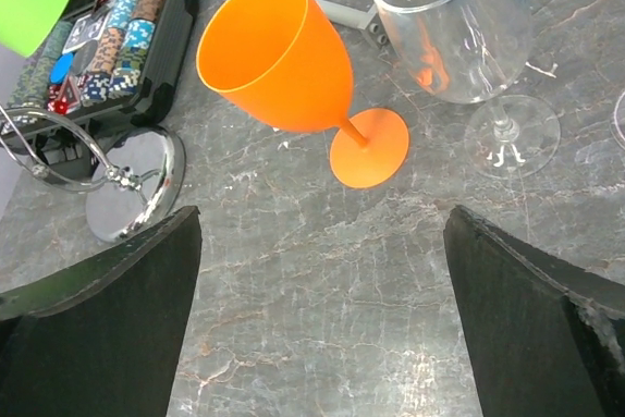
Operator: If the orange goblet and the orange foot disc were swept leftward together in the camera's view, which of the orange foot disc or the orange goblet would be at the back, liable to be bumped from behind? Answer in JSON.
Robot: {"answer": "the orange foot disc"}
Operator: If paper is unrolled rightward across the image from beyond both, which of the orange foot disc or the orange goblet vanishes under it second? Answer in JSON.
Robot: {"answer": "the orange foot disc"}
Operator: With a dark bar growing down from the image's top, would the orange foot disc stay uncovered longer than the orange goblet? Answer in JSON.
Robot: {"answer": "yes"}
